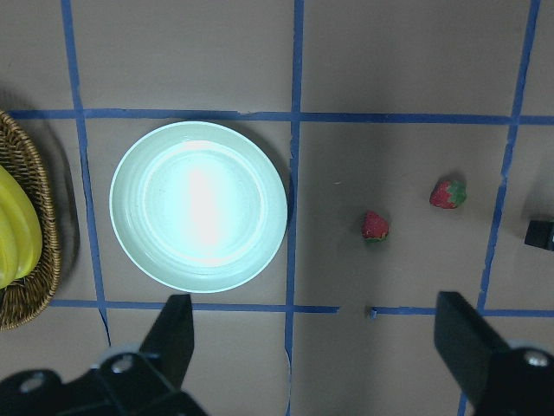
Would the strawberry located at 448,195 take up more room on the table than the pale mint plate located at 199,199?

no

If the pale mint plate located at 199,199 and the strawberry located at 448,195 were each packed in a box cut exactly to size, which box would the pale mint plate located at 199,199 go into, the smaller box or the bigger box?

the bigger box

